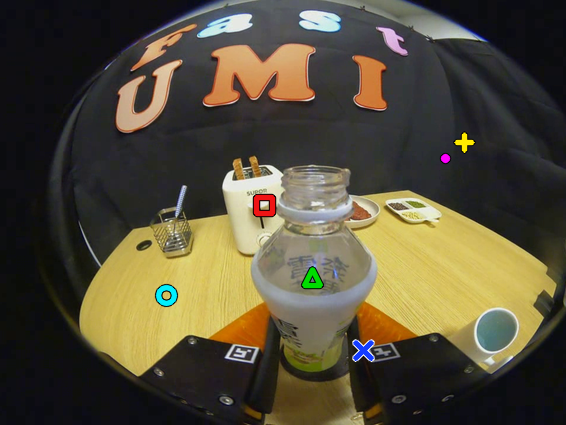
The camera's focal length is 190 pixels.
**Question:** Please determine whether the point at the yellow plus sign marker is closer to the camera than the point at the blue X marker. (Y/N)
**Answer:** N

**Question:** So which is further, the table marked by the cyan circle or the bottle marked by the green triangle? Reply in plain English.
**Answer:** Between the bottle marked by the green triangle and the table marked by the cyan circle, the one that lies farther from the camera is the table.

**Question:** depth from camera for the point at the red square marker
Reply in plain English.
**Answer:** The camera sees the point at the red square marker at a depth of 34.1 centimetres.

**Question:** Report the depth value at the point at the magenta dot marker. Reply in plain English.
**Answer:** The point at the magenta dot marker appears at a camera distance of 77.9 centimetres.

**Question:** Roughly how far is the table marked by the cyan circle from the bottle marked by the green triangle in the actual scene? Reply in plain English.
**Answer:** A string stretched from the table marked by the cyan circle to the bottle marked by the green triangle would measure 34.3 centimetres.

